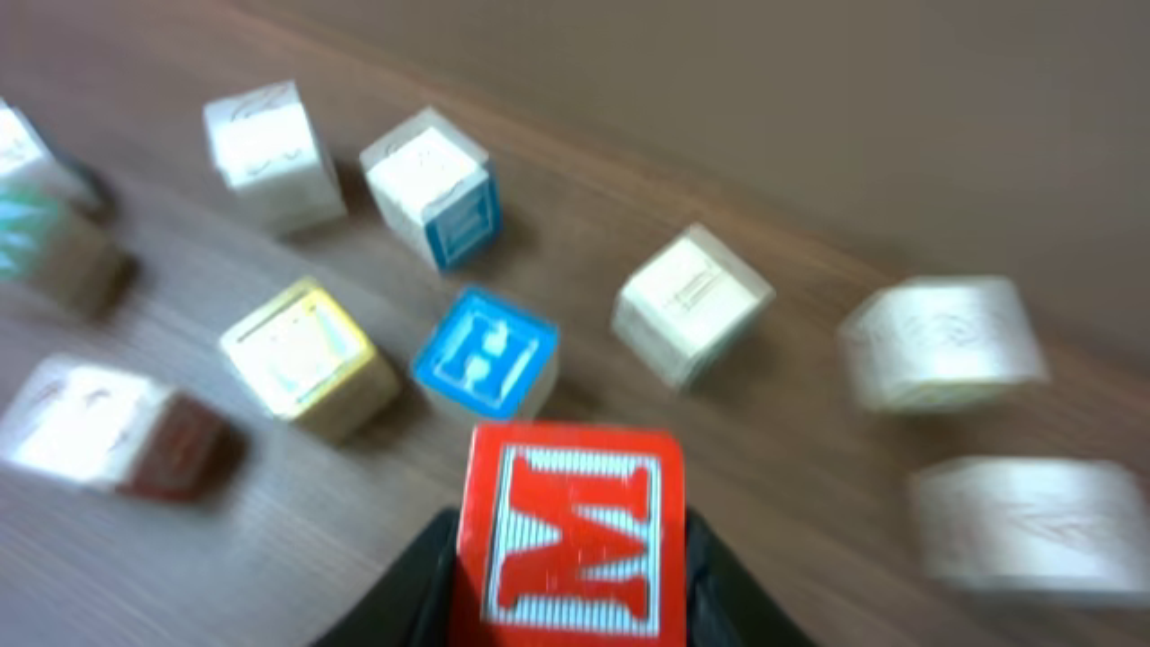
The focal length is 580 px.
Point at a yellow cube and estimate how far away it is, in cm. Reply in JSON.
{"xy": [313, 369], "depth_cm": 16.4}
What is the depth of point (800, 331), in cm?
20.7
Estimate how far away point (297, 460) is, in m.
0.18
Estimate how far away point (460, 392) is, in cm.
16.2
